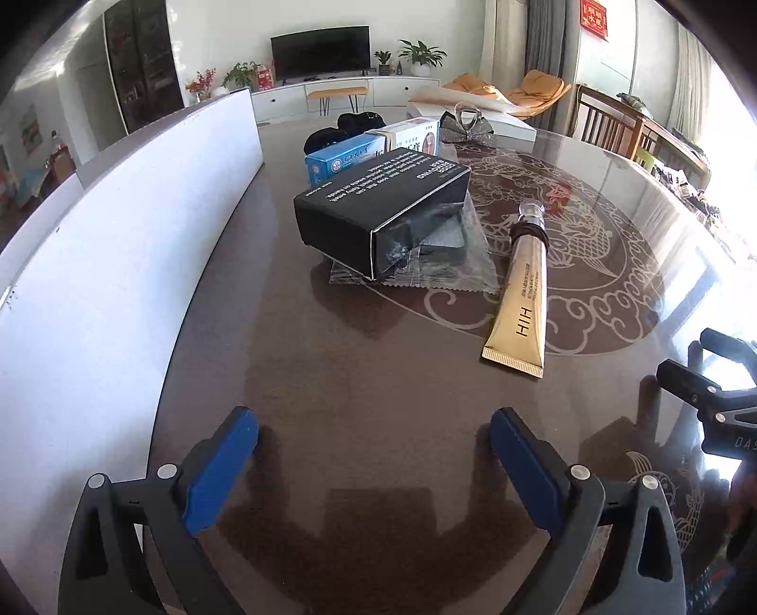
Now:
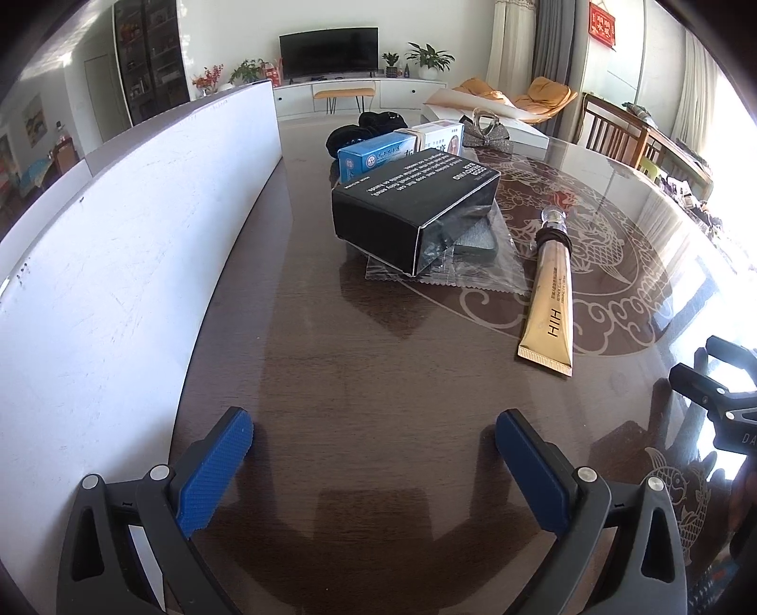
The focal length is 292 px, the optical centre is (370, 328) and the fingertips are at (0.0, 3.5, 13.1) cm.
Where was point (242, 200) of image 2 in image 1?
[221, 208]
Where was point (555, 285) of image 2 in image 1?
[526, 282]
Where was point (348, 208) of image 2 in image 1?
[310, 214]
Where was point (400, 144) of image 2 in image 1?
[368, 146]
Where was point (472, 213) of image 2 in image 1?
[442, 211]
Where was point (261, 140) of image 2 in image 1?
[240, 148]
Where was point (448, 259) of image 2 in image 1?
[414, 260]
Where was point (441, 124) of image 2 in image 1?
[415, 122]
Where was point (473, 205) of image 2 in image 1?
[438, 203]
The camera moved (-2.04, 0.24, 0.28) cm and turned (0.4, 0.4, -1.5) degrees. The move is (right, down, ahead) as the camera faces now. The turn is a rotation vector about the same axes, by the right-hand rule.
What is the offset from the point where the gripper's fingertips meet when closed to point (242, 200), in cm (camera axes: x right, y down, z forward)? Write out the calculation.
Match in image 1: (221, 208)
Lens distortion: too large to triangulate
Estimated depth ≈ 19.5 cm
Right of the camera ≈ -10.0 cm
Down from the camera ≈ -9.9 cm
From the fingertips = (right, down, depth) - fingertips = (-10.0, -9.9, 19.5) - (0.0, 3.5, 13.1) = (-10.0, -13.4, 6.4) cm
Is that point where the fingertips would close? no
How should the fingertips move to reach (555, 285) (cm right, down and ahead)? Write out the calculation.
Match in image 1: (526, 282)
Lens distortion: too large to triangulate
Estimated depth ≈ 14.4 cm
Right of the camera ≈ 10.7 cm
Down from the camera ≈ -2.5 cm
From the fingertips = (right, down, depth) - fingertips = (10.7, -2.5, 14.4) - (0.0, 3.5, 13.1) = (10.7, -6.0, 1.3) cm
Is that point where the fingertips would close? no
